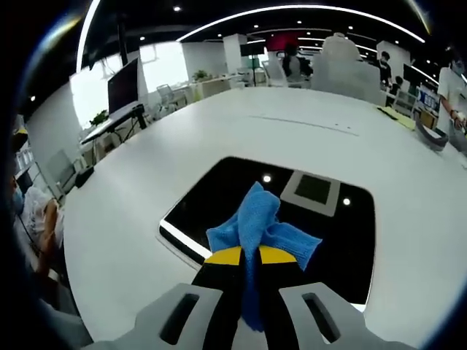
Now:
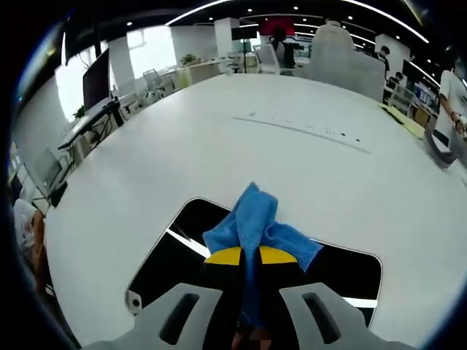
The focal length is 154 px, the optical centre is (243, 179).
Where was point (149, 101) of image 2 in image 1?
[163, 115]
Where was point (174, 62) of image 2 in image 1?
[186, 78]
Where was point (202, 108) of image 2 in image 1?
[223, 111]
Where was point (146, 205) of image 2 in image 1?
[185, 167]
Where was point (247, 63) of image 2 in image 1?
[257, 79]
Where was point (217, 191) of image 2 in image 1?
[243, 155]
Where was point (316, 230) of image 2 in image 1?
[317, 173]
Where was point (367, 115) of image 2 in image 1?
[362, 113]
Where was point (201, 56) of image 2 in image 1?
[212, 72]
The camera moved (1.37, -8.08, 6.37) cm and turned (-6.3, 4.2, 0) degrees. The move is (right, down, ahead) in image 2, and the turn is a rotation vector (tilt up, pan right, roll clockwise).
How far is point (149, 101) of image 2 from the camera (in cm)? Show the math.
Match in image 1: (163, 115)
Lens distortion: too large to triangulate
Depth by eye ≈ 309.6 cm
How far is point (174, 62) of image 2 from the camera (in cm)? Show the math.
Match in image 1: (186, 78)
Lens distortion: too large to triangulate
Depth by eye ≈ 349.8 cm
